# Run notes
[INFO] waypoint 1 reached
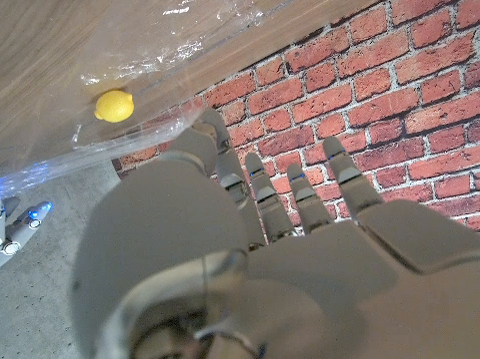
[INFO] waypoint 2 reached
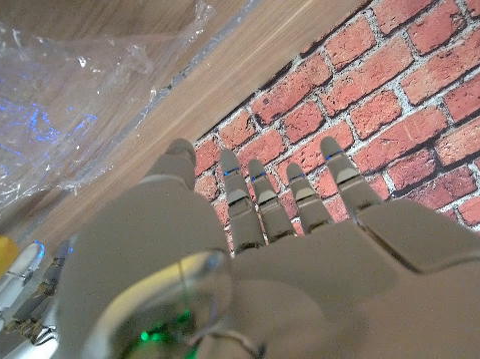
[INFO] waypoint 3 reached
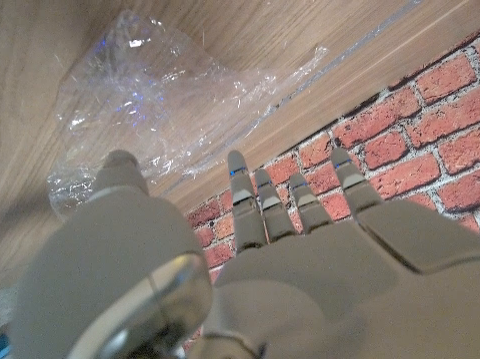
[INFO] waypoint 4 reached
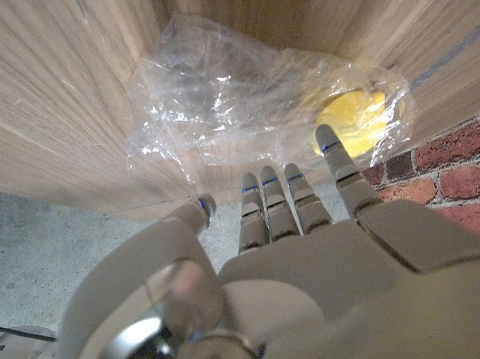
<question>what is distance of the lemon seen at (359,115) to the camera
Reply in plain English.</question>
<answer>Looking through the camera, the lemon seen at (359,115) is about 19.6 cm away.</answer>
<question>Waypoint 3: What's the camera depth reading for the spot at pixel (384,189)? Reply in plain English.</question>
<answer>Looking through the camera, the spot at pixel (384,189) is about 49.3 cm away.</answer>
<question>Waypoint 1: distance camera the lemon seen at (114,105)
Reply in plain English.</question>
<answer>Measured from the camera, the lemon seen at (114,105) is 48.8 cm away.</answer>
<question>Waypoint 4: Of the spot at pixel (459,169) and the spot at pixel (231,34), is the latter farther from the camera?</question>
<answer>no</answer>
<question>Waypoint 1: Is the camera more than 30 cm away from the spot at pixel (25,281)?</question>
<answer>yes</answer>
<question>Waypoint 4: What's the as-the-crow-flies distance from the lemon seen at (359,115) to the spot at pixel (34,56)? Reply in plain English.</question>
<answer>A string stretched from the lemon seen at (359,115) to the spot at pixel (34,56) would measure 22.3 cm.</answer>
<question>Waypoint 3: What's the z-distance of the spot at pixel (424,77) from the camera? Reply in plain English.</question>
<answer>The scene depth at the spot at pixel (424,77) is 44.9 cm.</answer>
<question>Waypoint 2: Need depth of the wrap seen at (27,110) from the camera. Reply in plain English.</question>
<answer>Seen from the camera, the wrap seen at (27,110) lies at a depth of 17.7 cm.</answer>
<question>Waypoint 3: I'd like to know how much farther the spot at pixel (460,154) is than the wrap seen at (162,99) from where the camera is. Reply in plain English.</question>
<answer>Along the optical axis, the spot at pixel (460,154) is offset behind the wrap seen at (162,99) by 19.9 cm.</answer>
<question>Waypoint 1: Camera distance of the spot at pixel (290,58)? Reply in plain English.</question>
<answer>From where the picture was taken, the spot at pixel (290,58) is about 67.5 cm away.</answer>
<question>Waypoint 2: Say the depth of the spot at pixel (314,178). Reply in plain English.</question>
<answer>The distance from the camera to the spot at pixel (314,178) is 50.6 cm.</answer>
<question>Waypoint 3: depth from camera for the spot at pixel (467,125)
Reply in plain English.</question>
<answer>Looking through the camera, the spot at pixel (467,125) is about 41.6 cm away.</answer>
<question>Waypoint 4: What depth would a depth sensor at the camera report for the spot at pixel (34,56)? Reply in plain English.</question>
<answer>The depth of the spot at pixel (34,56) is 11.6 cm.</answer>
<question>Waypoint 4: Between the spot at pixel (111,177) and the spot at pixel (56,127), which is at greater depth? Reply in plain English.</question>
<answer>Comparing how far the spot at pixel (111,177) and the spot at pixel (56,127) are from the camera, the farther is the spot at pixel (111,177).</answer>
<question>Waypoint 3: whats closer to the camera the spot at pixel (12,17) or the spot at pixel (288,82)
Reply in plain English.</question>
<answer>Between the spot at pixel (12,17) and the spot at pixel (288,82), the one closer to the camera is the spot at pixel (12,17).</answer>
